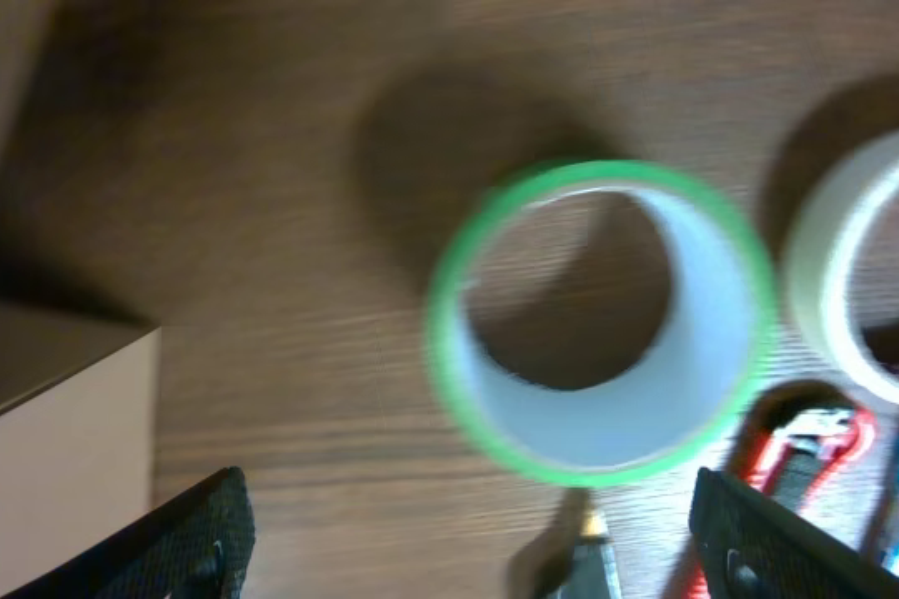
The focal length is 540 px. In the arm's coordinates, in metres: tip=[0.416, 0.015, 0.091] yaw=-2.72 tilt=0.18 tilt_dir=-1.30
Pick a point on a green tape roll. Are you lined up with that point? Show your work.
Green tape roll: at (608, 433)
Going straight down, the gripper lands at: (471, 377)
Error right in the picture: about 0.043 m
Error up in the picture: about -0.025 m
Picture right, in the arm's axes = (cos(yaw), sin(yaw)) = (cos(-2.72), sin(-2.72)) = (-0.912, -0.409)
Picture up, in the arm's axes = (-sin(yaw), cos(yaw)) = (0.409, -0.912)
Move = error right * picture right + error up * picture up = 0.043 * (-0.912, -0.409) + (-0.025) * (0.409, -0.912) = (-0.049, 0.005) m
New position = tip + move = (0.416, 0.015) + (-0.049, 0.005) = (0.367, 0.020) m
Distance to move = sqrt((-0.049)^2 + 0.005^2) = 0.049 m
Lined up (within 0.02 m)? 0.049 >= 0.02, so no
